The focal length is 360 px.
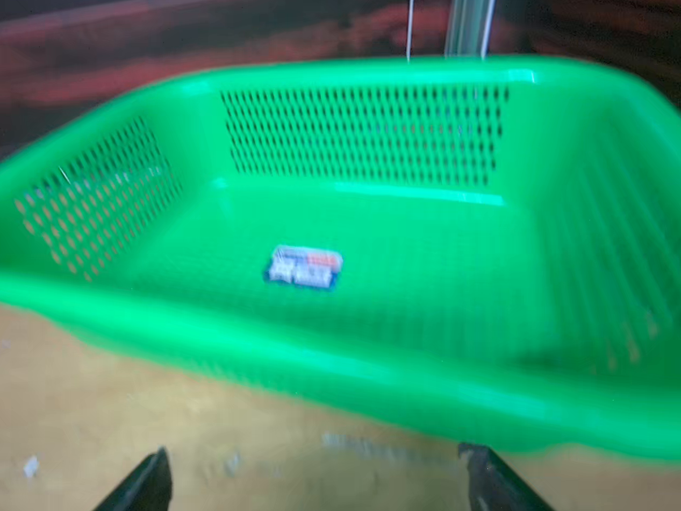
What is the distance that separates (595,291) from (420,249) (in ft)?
0.325

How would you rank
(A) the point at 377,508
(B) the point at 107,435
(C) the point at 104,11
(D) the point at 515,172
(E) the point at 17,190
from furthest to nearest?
(C) the point at 104,11
(D) the point at 515,172
(E) the point at 17,190
(B) the point at 107,435
(A) the point at 377,508

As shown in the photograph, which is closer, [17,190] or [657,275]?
[657,275]

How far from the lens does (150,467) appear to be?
8.3 cm

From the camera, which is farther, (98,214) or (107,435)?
(98,214)

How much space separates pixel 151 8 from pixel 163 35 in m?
0.023

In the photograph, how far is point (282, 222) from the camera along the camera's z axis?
0.294 meters

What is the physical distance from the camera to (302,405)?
0.613ft

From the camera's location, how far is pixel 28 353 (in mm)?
221

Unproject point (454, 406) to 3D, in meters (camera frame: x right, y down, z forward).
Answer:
(0.028, 0.035, 0.091)

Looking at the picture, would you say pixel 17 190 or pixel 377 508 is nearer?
pixel 377 508

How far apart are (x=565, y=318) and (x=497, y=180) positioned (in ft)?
0.382

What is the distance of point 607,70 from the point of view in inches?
9.08

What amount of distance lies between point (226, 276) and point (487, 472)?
207mm

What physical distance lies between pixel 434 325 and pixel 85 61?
418mm

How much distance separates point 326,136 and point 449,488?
249mm

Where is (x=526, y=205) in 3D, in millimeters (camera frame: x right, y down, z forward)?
(136, -34, 282)

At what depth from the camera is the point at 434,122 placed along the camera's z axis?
28.3cm

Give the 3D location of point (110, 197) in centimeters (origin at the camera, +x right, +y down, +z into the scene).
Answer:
(-17.5, -4.1, 26.0)

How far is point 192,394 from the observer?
195mm

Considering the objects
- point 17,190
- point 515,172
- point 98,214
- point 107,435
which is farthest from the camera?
point 515,172

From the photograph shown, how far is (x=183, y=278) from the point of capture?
25.6 cm

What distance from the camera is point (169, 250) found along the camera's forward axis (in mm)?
281
